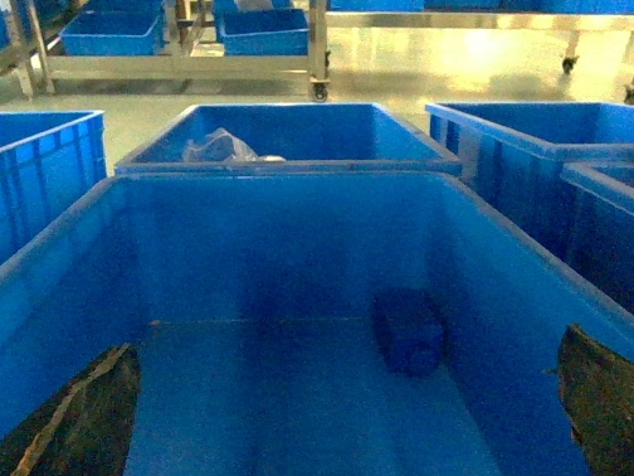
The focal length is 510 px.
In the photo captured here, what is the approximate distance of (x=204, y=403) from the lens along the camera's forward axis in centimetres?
41.2

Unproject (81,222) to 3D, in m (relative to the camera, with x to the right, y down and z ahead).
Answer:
(-0.173, -0.012, 0.368)

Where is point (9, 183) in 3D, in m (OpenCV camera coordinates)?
(-0.369, -0.066, 0.598)

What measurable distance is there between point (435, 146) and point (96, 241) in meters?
0.375

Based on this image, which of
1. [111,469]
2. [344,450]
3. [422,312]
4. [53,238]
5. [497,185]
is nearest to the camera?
[111,469]

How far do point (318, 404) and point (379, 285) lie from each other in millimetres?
147

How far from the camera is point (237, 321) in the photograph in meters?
0.517

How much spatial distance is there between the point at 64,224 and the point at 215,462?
0.652 feet

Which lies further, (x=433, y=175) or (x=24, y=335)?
(x=433, y=175)

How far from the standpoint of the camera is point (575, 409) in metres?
0.097

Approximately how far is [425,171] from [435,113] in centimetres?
43.8

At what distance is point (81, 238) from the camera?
366 mm

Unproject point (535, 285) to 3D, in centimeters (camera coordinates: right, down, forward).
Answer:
(12.7, 2.8, 30.2)

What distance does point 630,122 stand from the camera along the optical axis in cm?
88.6

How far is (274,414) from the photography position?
1.326 ft

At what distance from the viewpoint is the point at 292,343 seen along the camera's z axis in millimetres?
487

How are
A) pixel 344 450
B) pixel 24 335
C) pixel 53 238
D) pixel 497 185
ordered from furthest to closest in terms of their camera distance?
1. pixel 497 185
2. pixel 344 450
3. pixel 53 238
4. pixel 24 335

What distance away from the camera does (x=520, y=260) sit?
32.0 cm

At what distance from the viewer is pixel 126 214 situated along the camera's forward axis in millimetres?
463

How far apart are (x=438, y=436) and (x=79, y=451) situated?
349 mm

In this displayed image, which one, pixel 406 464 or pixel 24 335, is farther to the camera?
pixel 406 464

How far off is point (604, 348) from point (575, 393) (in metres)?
0.010

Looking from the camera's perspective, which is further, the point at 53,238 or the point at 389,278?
the point at 389,278
